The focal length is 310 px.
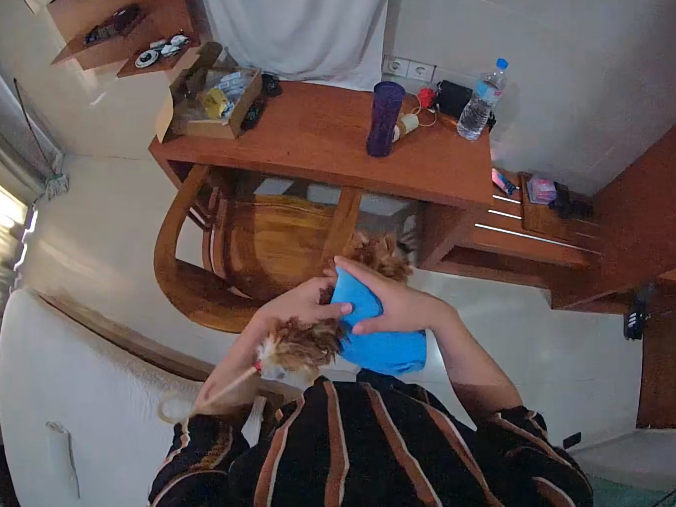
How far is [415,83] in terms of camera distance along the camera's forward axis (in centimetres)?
86.7

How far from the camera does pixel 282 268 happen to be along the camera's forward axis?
1105 millimetres

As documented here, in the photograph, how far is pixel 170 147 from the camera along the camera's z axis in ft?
2.95

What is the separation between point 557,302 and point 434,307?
4.237 ft

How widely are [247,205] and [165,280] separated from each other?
20.80 inches

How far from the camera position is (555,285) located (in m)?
1.17

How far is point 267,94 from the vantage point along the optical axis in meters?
0.92

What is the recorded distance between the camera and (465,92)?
84.2 centimetres

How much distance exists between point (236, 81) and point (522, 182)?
3.898 ft

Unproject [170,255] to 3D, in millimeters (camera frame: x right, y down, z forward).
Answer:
(-454, 11, 737)

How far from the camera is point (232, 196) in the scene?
113.2 centimetres

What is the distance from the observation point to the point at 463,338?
0.39 m

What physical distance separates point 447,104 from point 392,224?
68.8 centimetres

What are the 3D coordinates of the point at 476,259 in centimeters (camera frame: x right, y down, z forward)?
(56.7, 3.0, 116.7)

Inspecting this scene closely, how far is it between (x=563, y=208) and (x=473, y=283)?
574mm

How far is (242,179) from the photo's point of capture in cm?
115.6

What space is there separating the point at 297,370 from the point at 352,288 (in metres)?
0.14

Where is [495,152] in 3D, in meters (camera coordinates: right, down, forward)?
(0.649, -0.418, 1.096)
